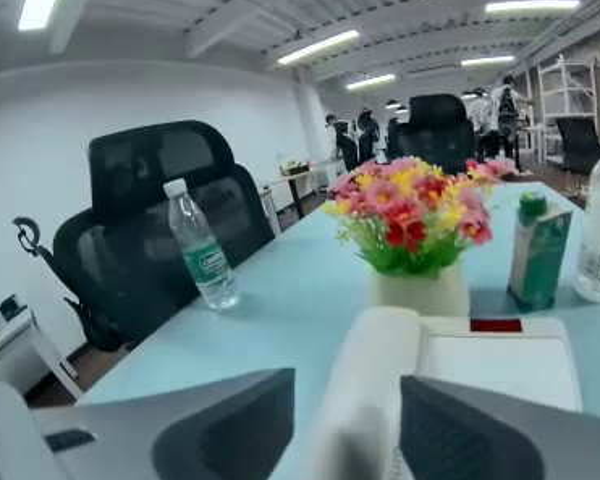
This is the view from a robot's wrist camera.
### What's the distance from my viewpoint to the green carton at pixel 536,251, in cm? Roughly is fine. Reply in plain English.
Somewhere near 17 cm.

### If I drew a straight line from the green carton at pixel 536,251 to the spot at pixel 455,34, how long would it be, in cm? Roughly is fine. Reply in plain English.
I get 527 cm.

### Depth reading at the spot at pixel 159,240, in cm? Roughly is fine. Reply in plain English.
Depth: 49 cm.

